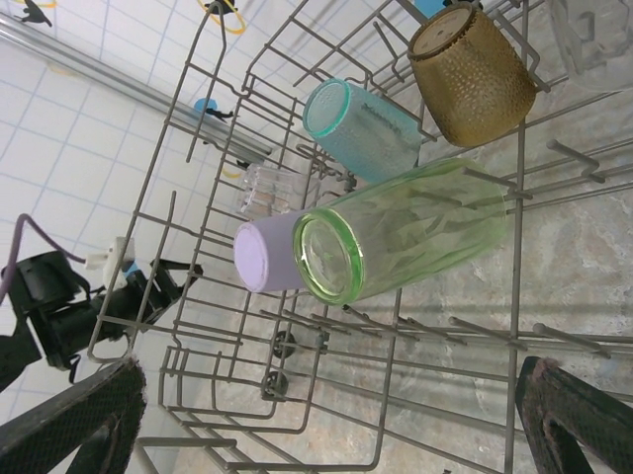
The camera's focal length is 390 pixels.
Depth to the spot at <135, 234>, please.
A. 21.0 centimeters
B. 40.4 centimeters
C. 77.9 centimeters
C. 77.9 centimeters

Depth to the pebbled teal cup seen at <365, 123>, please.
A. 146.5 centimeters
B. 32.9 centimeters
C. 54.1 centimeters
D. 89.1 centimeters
B. 32.9 centimeters

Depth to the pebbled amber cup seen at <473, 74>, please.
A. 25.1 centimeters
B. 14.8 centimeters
A. 25.1 centimeters

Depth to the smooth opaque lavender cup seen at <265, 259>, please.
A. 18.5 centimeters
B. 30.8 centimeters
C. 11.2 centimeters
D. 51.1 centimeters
B. 30.8 centimeters

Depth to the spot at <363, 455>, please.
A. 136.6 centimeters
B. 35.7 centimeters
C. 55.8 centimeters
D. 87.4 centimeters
B. 35.7 centimeters

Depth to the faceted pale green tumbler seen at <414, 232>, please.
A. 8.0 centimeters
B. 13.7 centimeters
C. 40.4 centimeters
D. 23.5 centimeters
D. 23.5 centimeters

